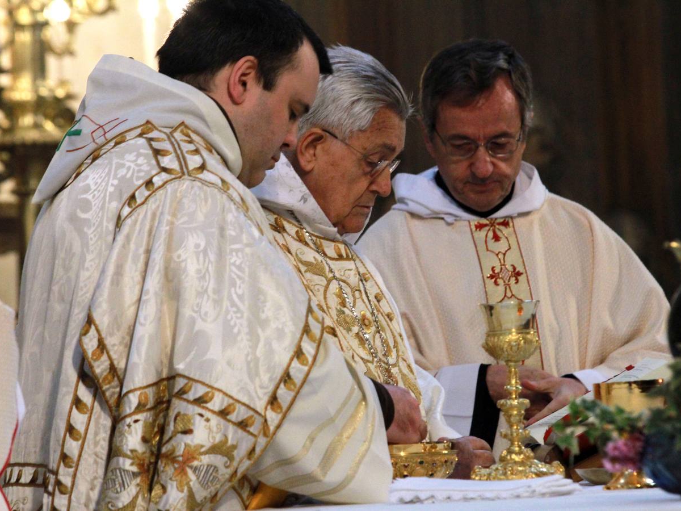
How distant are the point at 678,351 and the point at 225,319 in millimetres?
932

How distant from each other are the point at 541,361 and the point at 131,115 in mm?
3546

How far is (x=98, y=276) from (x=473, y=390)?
3.32 meters

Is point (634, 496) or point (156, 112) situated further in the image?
point (156, 112)

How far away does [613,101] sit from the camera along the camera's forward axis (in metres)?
16.7

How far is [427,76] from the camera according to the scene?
9.30 m

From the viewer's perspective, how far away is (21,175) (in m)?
13.0

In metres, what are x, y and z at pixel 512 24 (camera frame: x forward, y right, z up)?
(16.48, 1.15, 1.55)

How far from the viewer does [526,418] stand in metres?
7.98

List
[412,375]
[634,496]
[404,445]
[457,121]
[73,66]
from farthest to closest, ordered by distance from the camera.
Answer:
1. [73,66]
2. [457,121]
3. [412,375]
4. [404,445]
5. [634,496]

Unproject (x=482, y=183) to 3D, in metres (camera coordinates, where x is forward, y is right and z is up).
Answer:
(9.16, 0.53, 0.27)

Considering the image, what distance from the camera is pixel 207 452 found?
4676 millimetres

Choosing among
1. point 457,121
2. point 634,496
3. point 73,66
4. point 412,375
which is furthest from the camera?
point 73,66

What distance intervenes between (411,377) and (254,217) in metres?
1.93

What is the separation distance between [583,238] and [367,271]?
7.19 ft

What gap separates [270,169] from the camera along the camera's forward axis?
6.55m

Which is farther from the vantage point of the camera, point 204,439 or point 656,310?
point 656,310

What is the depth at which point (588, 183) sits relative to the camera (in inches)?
648

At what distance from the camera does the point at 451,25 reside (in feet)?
52.9

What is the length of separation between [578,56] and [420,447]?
37.6ft

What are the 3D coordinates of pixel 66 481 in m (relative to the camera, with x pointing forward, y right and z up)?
(4.84, -0.54, -0.44)

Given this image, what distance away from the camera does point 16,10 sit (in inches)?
514

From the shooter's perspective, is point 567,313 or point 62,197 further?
point 567,313
